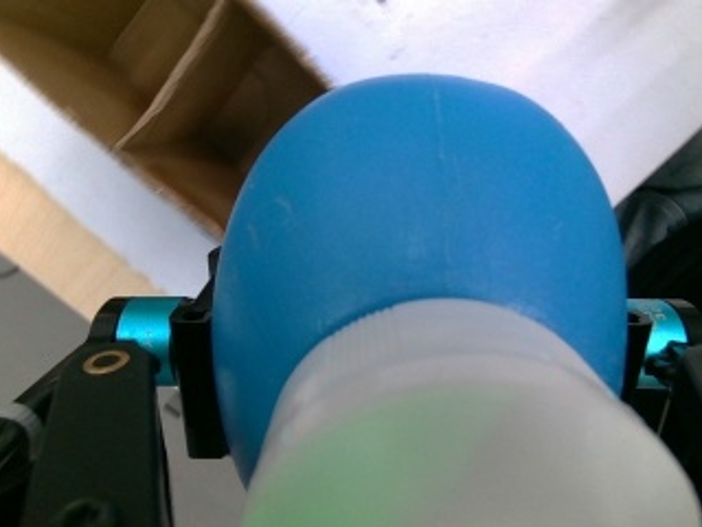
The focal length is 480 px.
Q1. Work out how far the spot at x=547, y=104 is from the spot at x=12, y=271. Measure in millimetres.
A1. 1262 millimeters

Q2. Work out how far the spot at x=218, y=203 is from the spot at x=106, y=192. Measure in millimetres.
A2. 177 millimeters

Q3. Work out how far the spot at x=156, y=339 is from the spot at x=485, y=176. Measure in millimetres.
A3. 73 millimeters

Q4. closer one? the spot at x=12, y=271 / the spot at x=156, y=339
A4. the spot at x=156, y=339

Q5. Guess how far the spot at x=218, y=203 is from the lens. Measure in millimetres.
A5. 283 millimeters

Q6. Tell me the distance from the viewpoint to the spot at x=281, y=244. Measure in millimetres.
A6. 86 millimeters

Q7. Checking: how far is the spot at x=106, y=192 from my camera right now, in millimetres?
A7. 402 millimeters

